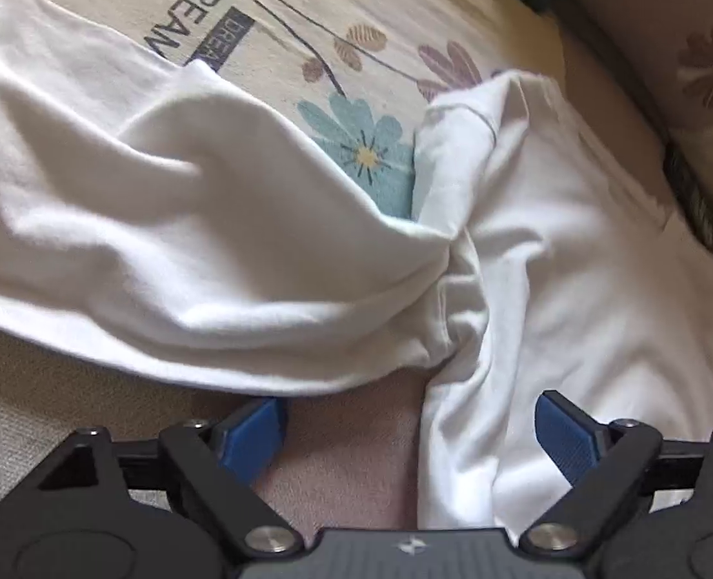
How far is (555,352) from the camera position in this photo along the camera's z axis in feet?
0.743

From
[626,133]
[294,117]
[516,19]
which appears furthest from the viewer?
[626,133]

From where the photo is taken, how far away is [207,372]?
129mm

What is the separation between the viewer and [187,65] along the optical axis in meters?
0.157

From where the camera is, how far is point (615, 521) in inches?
2.53

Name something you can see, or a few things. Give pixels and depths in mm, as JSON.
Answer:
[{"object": "bunched sleeve", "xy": [171, 209], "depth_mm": 135}, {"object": "pillow", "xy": [706, 41], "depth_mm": 321}]

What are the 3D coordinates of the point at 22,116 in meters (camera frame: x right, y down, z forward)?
(-0.105, -0.052, 0.115)

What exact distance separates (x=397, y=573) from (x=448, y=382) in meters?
0.111

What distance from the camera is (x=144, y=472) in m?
0.091

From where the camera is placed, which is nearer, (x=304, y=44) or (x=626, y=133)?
(x=304, y=44)

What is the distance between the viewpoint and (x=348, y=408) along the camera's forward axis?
15.4cm

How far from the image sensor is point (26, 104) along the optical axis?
115 millimetres

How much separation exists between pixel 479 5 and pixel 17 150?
0.307 m

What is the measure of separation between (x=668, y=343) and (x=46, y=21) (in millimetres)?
412

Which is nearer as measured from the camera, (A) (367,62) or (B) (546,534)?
(B) (546,534)

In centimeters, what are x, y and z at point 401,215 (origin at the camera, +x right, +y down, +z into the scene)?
(1.8, -3.0, 19.2)

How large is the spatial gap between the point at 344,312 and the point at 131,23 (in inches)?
5.43

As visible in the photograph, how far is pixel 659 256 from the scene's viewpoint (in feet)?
1.085
